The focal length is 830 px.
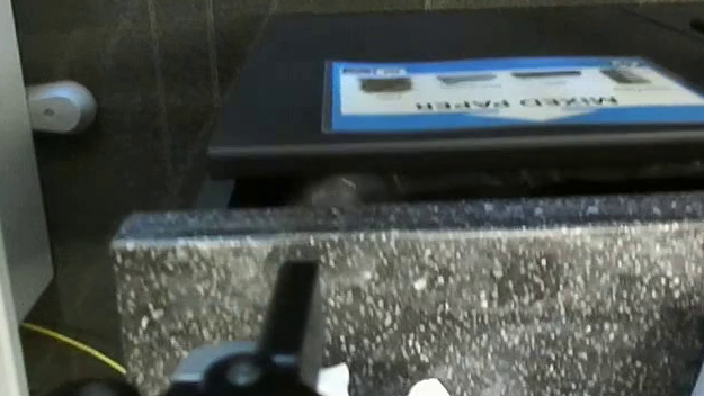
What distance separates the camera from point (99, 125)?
1.207 metres

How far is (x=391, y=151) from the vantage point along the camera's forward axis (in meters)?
0.524

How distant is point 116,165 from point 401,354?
0.944 metres

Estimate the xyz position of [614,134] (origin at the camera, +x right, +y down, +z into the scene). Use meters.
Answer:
(0.171, -0.041, 0.530)

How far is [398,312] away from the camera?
36.1 centimetres

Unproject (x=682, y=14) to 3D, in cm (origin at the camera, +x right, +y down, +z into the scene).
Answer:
(40.7, -22.7, 99.6)

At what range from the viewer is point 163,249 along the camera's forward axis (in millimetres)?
347

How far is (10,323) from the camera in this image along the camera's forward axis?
11.31 inches

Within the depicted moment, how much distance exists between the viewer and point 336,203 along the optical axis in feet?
1.757

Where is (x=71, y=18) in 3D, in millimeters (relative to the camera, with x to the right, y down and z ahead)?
(-386, -249, 1153)

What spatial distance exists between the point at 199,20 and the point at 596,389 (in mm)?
908

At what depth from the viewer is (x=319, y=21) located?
1.025 m

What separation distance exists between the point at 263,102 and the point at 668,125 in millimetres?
292

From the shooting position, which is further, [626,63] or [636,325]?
[626,63]

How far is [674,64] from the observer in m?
0.705

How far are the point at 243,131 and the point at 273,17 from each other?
634 millimetres

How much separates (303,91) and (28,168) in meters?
0.640

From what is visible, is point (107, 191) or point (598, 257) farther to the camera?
point (107, 191)

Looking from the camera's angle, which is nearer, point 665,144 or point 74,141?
point 665,144

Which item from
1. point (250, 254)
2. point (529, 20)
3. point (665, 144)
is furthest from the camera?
point (529, 20)

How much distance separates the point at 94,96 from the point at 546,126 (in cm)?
82.3

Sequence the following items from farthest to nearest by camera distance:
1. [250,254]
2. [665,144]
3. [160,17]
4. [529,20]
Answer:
[160,17], [529,20], [665,144], [250,254]

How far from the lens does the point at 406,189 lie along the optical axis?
54.4 centimetres
